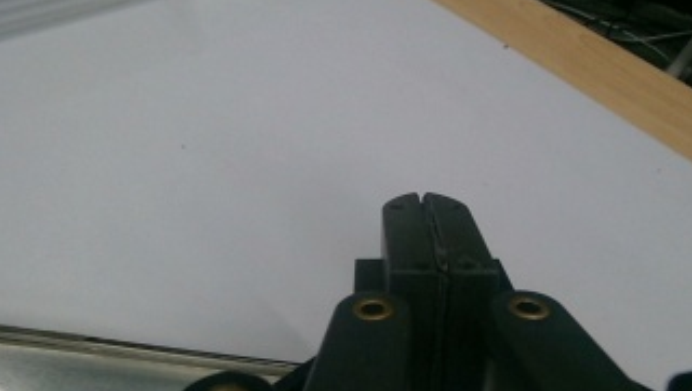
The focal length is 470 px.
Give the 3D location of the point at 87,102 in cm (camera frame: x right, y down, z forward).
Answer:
(-10.5, -3.8, 19.9)

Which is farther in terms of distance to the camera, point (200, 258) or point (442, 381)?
point (200, 258)

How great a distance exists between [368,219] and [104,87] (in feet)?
0.413

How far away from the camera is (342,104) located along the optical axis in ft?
0.695

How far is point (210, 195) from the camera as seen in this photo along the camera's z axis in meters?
0.176

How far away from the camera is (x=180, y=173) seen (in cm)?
18.1

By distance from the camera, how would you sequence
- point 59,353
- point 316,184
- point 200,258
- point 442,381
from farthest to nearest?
point 316,184 → point 200,258 → point 59,353 → point 442,381

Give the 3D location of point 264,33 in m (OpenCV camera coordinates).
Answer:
(-0.040, -0.081, 0.238)

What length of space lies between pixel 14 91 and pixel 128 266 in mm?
100

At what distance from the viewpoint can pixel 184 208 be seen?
172mm

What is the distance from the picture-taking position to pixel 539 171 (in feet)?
0.648

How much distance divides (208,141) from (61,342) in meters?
0.087

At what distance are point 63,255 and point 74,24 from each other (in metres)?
0.127

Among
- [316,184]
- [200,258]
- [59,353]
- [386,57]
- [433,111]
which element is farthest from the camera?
[386,57]

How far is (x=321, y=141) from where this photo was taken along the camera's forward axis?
19.7 centimetres

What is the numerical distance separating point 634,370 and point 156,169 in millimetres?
182

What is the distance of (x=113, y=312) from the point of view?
5.78 inches

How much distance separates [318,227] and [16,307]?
9.4 cm

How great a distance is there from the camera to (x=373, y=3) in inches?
10.41

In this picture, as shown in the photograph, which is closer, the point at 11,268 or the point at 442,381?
the point at 442,381

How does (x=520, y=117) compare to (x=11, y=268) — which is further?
(x=520, y=117)

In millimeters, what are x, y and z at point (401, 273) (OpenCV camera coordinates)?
(9, 12, 73)

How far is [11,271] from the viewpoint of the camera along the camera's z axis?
15.2 centimetres
